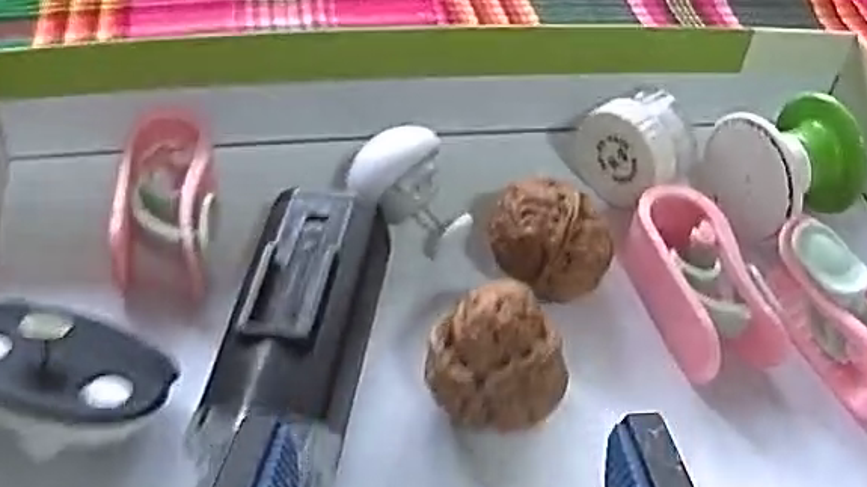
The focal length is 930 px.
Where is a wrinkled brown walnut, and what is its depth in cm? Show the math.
Location: (495, 361)
Endpoints: (457, 303), (534, 426)
Size in pixels = √((534 − 457)² + (426 − 303)²) = 145 px
Actual size ≈ 2.8 cm
Distance = focal length × actual size ÷ size in pixels = 930 × 2.8 ÷ 145 = 18.0 cm
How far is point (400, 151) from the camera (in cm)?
20.9
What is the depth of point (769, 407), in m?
0.200
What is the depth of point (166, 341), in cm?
19.3
